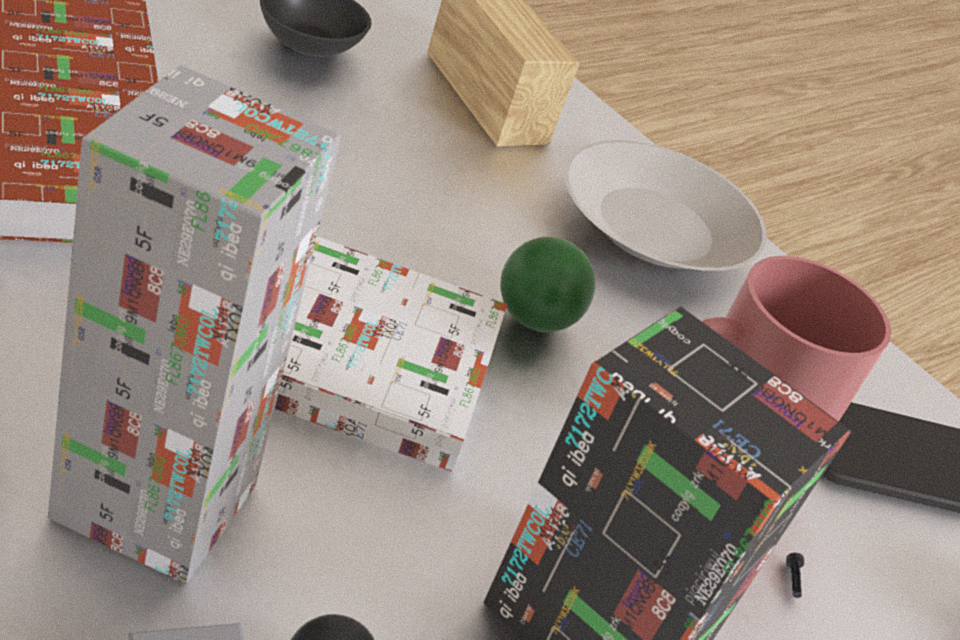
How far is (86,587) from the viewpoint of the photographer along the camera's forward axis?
0.535m

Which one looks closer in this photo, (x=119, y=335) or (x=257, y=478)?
(x=119, y=335)

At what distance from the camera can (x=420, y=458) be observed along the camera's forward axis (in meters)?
0.644

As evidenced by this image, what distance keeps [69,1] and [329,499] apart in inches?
16.79

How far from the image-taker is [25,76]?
757mm

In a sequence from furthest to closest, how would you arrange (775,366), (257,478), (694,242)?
(694,242) > (775,366) > (257,478)

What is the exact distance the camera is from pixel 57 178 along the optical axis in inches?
27.24

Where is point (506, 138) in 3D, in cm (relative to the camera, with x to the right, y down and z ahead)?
(1.9, -13.0, 89.9)

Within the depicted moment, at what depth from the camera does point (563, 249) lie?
724 millimetres

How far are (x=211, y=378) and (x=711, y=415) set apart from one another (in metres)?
0.192

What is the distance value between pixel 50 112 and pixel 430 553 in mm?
354

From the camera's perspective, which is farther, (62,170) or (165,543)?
(62,170)

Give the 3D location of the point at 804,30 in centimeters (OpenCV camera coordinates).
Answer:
(82.6, -73.7, 318.7)

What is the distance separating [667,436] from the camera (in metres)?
0.478

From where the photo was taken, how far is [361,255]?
2.369 ft

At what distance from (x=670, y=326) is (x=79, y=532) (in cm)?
27.4

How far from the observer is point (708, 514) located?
47.9 cm
